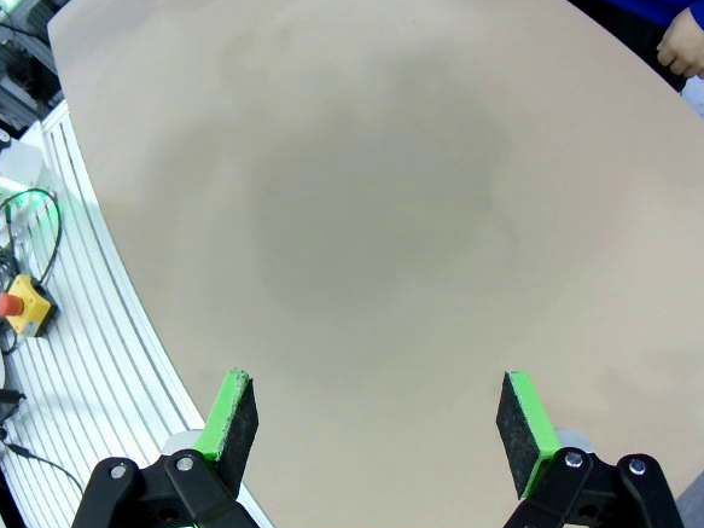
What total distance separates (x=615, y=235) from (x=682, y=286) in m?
0.084

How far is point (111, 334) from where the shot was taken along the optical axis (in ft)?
1.929

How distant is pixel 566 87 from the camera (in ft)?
1.285

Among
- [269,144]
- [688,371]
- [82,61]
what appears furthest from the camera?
[82,61]

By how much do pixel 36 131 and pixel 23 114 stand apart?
126.6 centimetres

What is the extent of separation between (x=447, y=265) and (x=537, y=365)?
11.5 cm

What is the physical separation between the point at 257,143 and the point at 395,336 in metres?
0.245

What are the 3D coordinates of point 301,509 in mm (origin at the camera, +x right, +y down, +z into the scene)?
(-45, 212, 337)

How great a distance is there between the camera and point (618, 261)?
338 mm

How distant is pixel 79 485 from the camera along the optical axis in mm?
534

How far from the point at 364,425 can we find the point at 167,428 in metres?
0.331

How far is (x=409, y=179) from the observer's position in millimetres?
397

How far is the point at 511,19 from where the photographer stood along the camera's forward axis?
0.427 m

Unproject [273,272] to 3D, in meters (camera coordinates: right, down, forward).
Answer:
(-0.072, 0.008, 0.399)

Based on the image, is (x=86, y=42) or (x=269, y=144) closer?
(x=269, y=144)

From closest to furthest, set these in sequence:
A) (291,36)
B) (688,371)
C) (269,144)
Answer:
(688,371) → (269,144) → (291,36)

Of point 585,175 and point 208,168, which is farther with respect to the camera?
point 208,168

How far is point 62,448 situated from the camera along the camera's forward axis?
557 millimetres

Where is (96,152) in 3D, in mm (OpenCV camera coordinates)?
(-338, -149, 498)

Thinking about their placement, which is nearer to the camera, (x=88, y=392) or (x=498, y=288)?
(x=498, y=288)

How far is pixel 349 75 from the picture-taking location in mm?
443

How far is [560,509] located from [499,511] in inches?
11.51

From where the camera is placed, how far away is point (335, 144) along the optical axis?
16.64 inches
